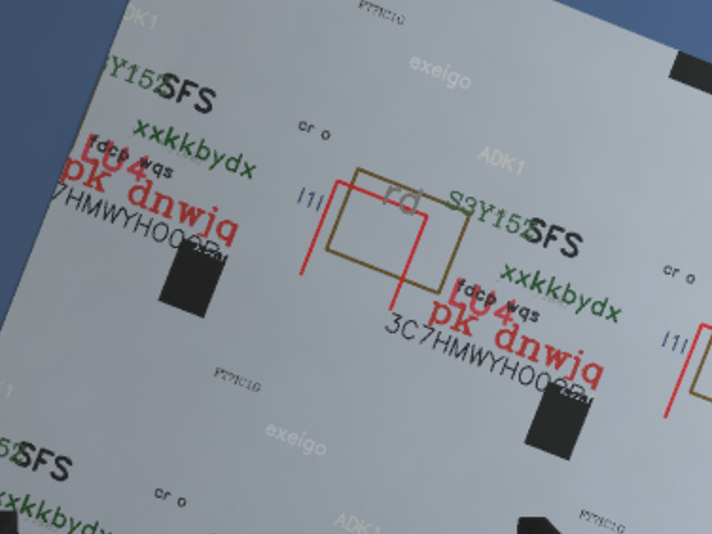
Distance between the spot at pixel <402, 451> and the spot at pixel <440, 296> please
Measure in cm.
Answer:
about 4.5 centimetres
Give me the depth of the spot at pixel <430, 17>. Measure in cm.
Answer:
about 23.7 centimetres
Tell me how far into the scene the spot at pixel <402, 451> sits, measured from the camera. Measure in cm.
Answer:
about 24.1 centimetres
I'd like the distance from the camera to the spot at pixel <133, 508>. Measure in cm.
Answer:
about 23.0 centimetres
Straight-line distance, the spot at pixel <430, 17> to the spot at pixel <38, 125> (cm)?
Answer:
about 11.3 centimetres
Tell me how far into the scene the spot at pixel <158, 514> sits, measured from the camera. Measure in cm.
Answer:
about 23.1 centimetres
